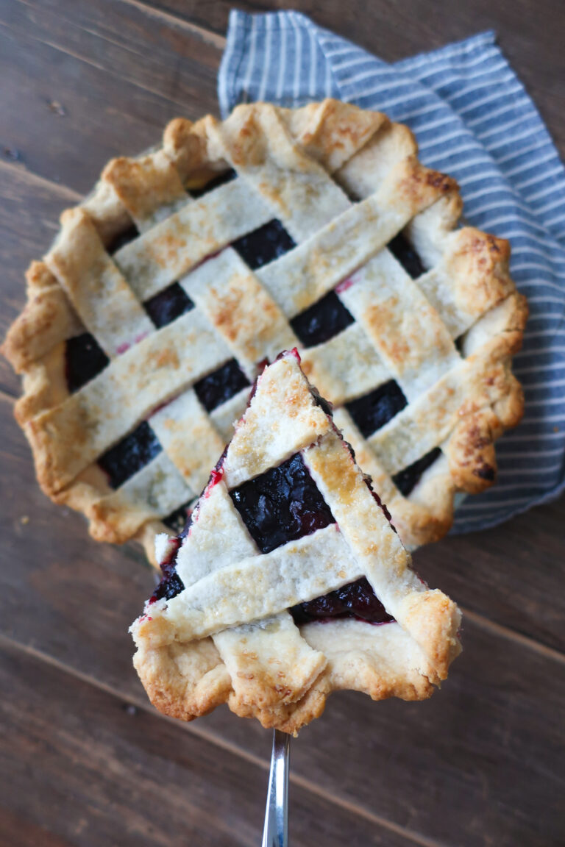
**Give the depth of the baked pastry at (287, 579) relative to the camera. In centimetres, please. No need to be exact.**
34 centimetres

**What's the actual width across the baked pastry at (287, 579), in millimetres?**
130 millimetres

